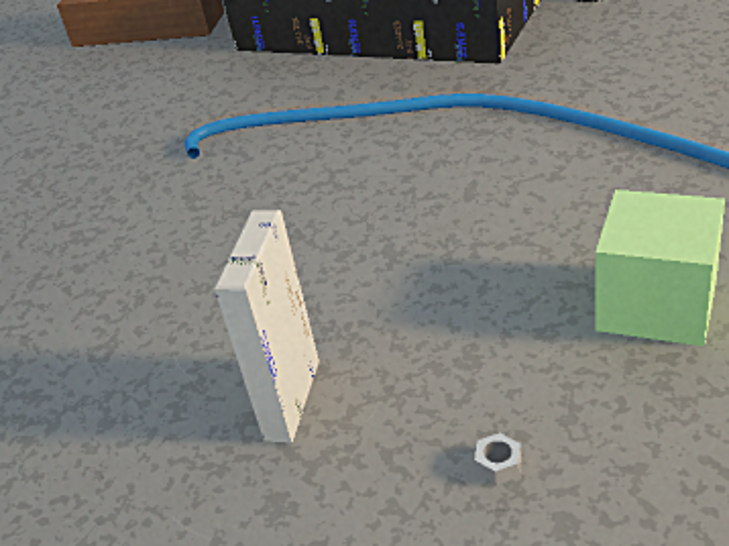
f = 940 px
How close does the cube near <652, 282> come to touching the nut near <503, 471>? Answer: 61 mm
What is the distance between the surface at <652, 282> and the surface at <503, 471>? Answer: 80 mm
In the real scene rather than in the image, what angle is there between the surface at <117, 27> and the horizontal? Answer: 90 deg
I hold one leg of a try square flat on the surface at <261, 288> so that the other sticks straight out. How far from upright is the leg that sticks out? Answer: 90 deg
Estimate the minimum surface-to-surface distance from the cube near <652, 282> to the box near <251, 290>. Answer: 97 mm
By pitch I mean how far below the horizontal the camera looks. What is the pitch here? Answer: 39 deg
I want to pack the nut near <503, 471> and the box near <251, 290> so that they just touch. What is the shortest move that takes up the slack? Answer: 61 mm
